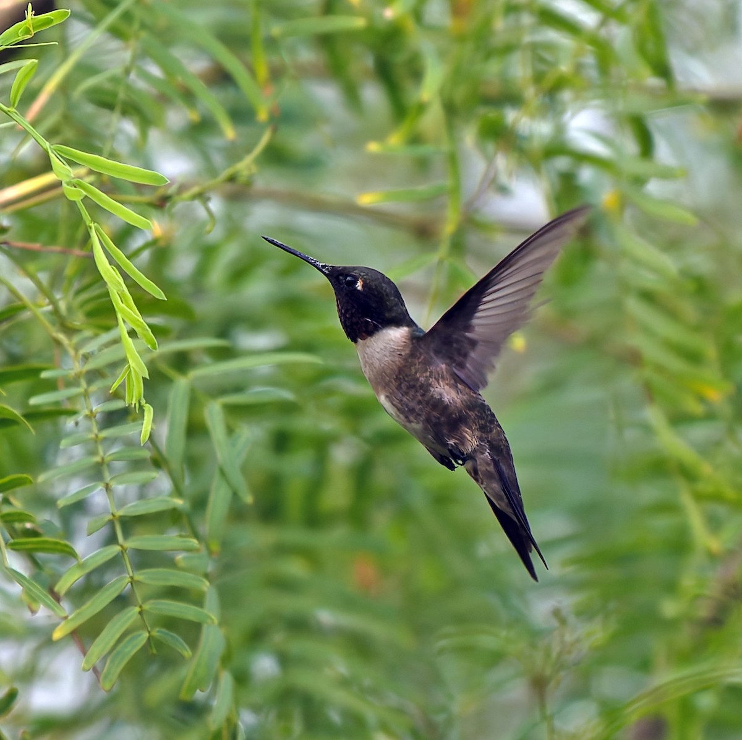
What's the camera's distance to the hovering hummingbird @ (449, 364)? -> 33.1 cm
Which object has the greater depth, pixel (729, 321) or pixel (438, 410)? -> pixel (729, 321)
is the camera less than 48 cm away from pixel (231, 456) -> yep
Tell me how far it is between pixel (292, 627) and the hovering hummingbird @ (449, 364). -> 8.9 cm
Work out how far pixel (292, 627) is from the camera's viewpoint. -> 37.9 cm
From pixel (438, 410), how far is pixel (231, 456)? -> 4.6 cm
